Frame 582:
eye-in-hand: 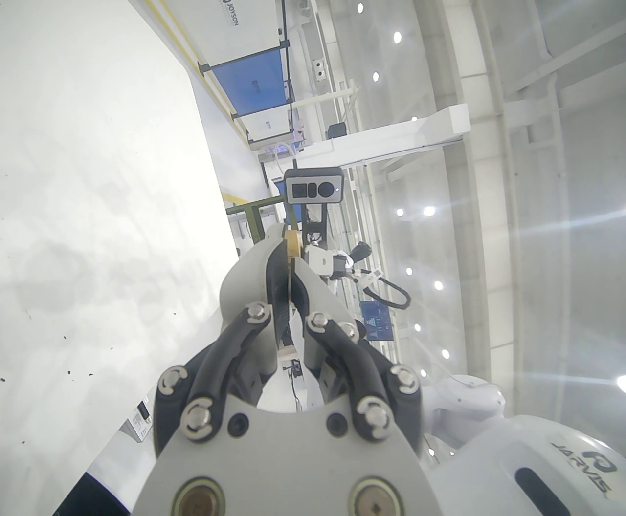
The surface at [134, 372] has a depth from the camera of 24 cm.
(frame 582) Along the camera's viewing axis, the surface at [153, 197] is 35 cm out.
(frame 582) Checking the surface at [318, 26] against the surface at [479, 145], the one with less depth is the surface at [479, 145].
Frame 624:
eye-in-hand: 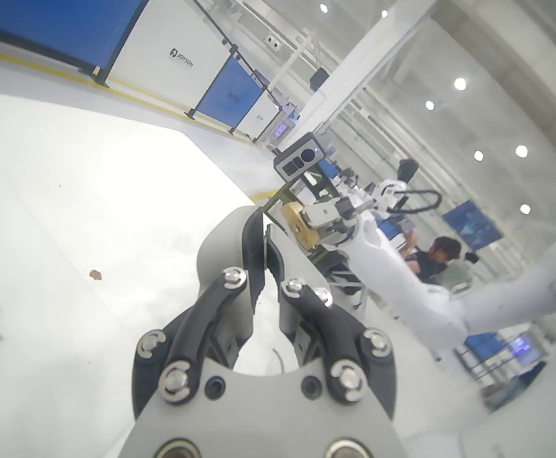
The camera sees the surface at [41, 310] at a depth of 18 cm.
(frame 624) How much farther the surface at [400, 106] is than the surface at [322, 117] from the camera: 90 cm.
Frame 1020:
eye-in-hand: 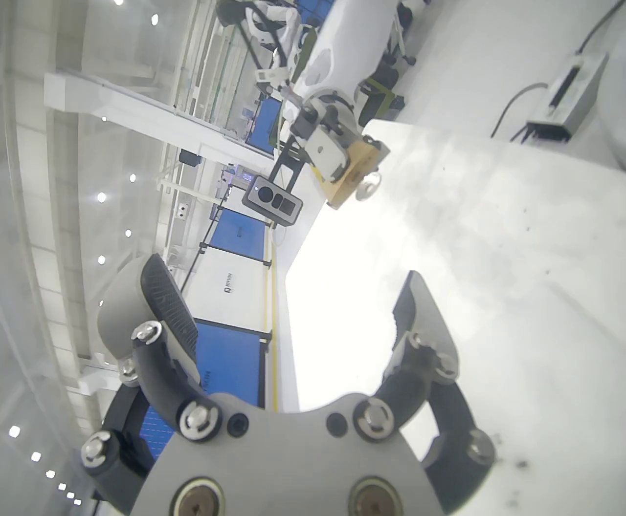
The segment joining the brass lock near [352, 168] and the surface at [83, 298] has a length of 633 cm.
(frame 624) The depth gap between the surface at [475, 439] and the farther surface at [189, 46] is 218 cm.
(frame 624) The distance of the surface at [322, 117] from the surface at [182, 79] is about 207 cm.
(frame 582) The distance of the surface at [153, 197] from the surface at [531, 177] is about 399 cm.
